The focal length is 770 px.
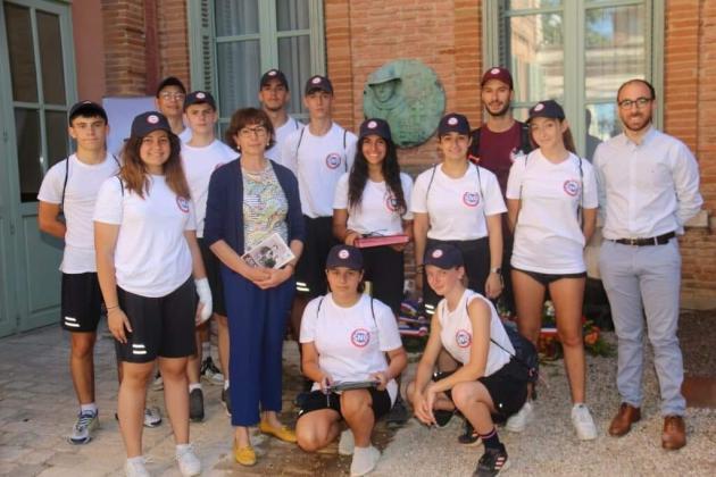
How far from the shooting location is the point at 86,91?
8.16m

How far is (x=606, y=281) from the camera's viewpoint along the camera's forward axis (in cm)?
429

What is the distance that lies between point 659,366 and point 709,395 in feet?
3.44

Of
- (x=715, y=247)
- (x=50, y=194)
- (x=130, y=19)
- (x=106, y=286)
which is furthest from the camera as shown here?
(x=130, y=19)

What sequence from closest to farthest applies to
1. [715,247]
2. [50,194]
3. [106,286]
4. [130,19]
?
[106,286] < [50,194] < [715,247] < [130,19]

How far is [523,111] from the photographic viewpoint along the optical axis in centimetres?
761

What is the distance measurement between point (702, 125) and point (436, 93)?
7.91ft

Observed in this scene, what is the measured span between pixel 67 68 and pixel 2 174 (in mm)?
1410

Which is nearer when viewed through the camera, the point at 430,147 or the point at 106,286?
the point at 106,286

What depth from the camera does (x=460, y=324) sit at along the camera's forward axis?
4.03 metres

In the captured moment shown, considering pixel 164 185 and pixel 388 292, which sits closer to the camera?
pixel 164 185

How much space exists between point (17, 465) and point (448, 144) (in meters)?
3.00

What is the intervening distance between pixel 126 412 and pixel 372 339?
1.29 metres

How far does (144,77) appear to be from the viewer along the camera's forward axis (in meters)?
8.41

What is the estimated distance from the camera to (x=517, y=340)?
4.22 meters

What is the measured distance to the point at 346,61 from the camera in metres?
7.81

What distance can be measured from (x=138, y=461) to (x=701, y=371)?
13.0 ft

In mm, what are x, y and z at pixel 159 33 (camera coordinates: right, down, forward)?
(-2191, -2266, 8531)

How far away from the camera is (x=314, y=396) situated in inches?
164

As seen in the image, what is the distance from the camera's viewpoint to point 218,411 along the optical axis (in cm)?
502

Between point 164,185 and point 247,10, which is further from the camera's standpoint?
point 247,10

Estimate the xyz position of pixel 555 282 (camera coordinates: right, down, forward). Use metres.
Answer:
(1.08, 0.24, 4.24)

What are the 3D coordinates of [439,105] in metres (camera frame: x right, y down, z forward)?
(0.79, -1.30, 7.50)
